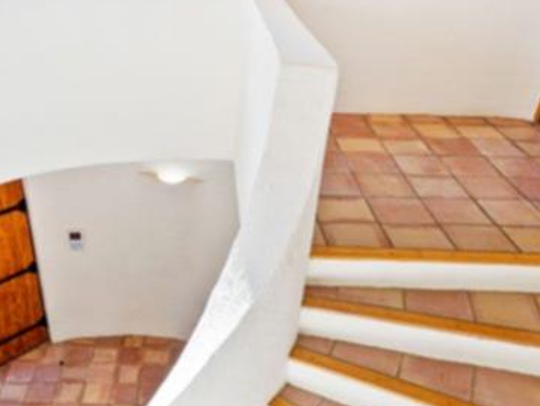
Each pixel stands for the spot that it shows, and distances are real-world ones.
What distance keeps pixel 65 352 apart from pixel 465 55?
177 inches

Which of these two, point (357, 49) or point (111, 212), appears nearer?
point (357, 49)

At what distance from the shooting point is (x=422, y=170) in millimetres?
3546

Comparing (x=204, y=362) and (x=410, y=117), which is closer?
(x=204, y=362)

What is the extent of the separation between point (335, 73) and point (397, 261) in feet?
3.06

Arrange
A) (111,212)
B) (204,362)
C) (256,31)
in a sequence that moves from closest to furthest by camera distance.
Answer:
1. (204,362)
2. (256,31)
3. (111,212)

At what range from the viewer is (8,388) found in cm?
509

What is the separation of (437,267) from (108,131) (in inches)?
92.1

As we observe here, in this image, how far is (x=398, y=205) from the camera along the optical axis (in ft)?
10.4

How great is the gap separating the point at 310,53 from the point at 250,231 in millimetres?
804

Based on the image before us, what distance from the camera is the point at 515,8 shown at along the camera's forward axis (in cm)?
411

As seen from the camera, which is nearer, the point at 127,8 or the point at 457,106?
the point at 127,8

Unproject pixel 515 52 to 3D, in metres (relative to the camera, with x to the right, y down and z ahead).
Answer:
(1.61, -0.97, 4.22)

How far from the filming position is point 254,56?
3.36 m

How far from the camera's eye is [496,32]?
4159mm

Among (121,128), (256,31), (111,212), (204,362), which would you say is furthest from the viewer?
(111,212)

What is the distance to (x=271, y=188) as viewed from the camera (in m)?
2.23

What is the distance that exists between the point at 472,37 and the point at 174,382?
10.2 ft

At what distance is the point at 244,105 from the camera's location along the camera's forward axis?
3.84m

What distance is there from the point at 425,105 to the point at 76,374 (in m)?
3.96

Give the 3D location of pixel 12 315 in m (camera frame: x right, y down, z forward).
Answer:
(-2.54, 1.11, 5.28)

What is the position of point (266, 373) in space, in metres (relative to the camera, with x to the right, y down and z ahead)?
(-0.02, 0.72, 2.34)

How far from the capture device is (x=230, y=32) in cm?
379
